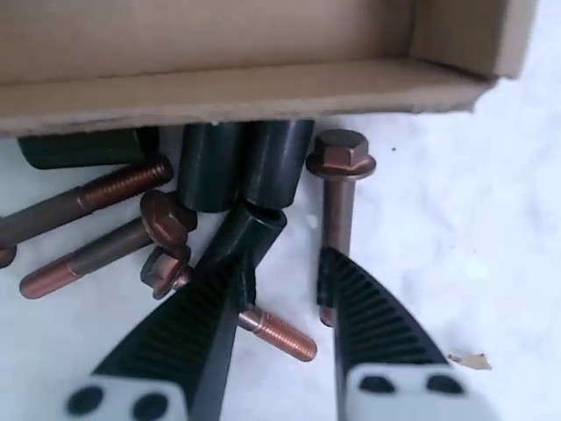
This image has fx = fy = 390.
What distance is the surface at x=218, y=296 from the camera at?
0.107 m

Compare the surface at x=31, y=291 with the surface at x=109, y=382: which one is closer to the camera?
the surface at x=109, y=382

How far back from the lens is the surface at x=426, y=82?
0.089 m

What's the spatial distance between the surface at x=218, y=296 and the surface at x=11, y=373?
0.149 m

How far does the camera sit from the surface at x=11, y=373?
0.187 m

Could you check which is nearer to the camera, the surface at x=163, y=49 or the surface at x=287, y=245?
the surface at x=163, y=49

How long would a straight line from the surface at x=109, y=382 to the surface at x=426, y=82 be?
0.091 m

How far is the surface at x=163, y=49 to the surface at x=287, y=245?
0.077 m

